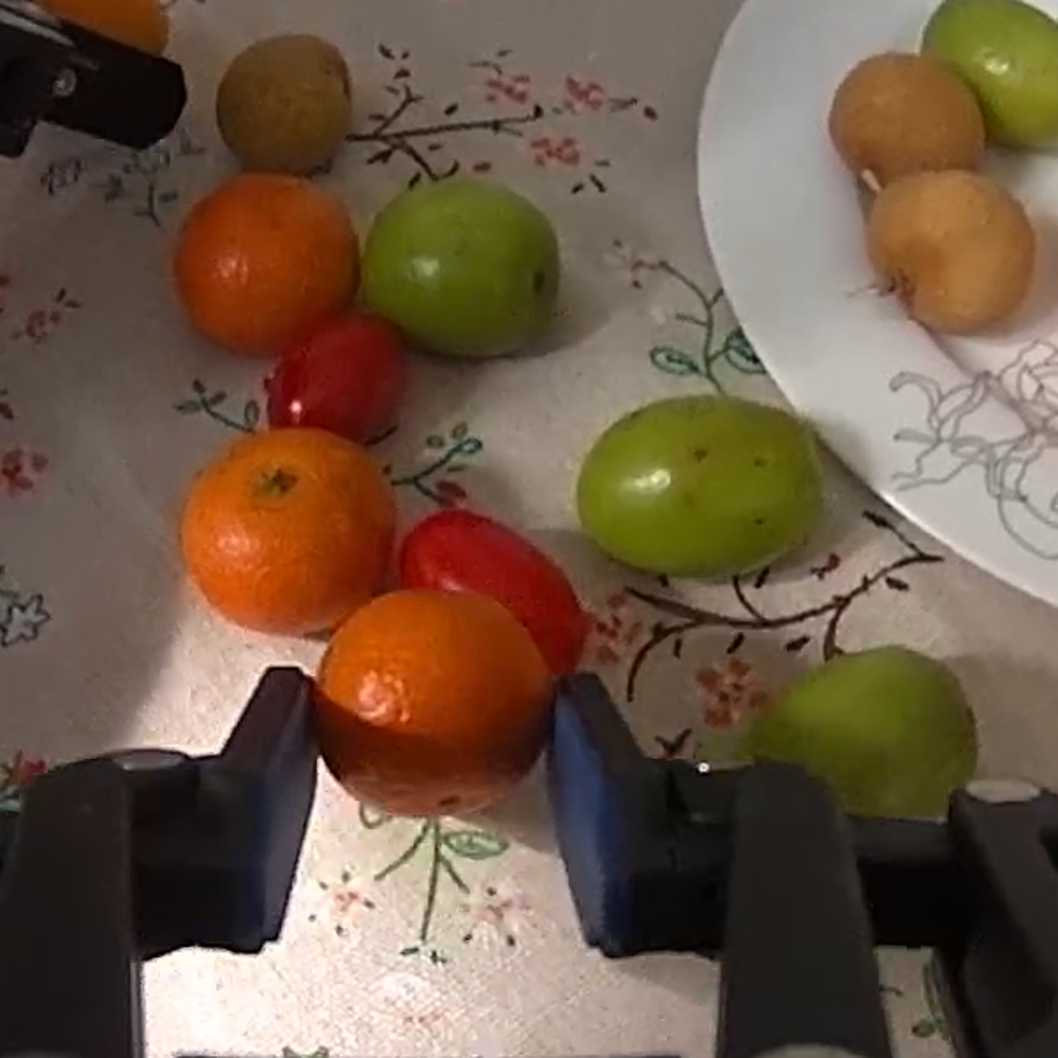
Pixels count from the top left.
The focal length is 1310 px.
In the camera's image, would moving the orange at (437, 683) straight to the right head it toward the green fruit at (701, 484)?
Yes.
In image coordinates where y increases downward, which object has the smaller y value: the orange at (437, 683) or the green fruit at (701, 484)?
The green fruit.
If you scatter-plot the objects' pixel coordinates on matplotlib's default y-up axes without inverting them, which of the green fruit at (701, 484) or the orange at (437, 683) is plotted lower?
The green fruit.
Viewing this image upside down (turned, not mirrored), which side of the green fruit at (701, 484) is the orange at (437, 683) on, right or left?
Right.
